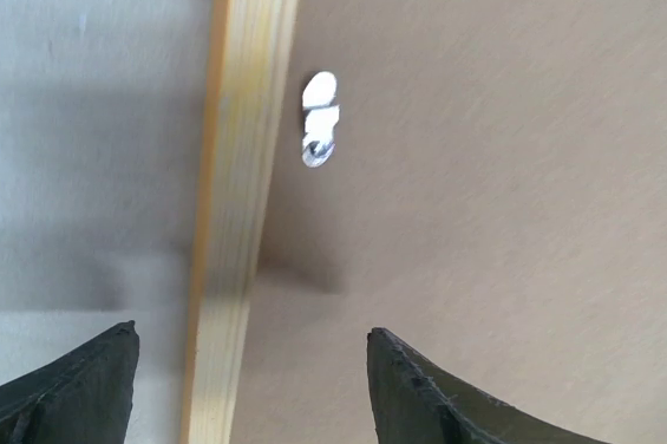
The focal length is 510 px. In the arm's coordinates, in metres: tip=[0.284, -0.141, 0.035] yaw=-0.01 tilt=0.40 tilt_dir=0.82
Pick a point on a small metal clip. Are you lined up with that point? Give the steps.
Small metal clip: pixel (319, 91)
Going straight down, the gripper lands at: (246, 317)
Gap right in the image ≈ 0.022 m
Gap up in the image ≈ 0.065 m
Image right, in the arm's axes = (cos(yaw), sin(yaw)) = (cos(-0.01), sin(-0.01)) = (1.000, -0.010)
Image up, in the arm's axes = (-sin(yaw), cos(yaw)) = (0.010, 1.000)
Move = gap right × image right + gap up × image up = 0.022 × (1.000, -0.010) + 0.065 × (0.010, 1.000) = (0.023, 0.065) m
Goal = tip + move = (0.284, -0.141) + (0.023, 0.065) = (0.307, -0.076) m
Length of the move = √(0.023² + 0.065²) = 0.069 m
Lined up (within 0.02 m)? 0.069 ≥ 0.02, so no
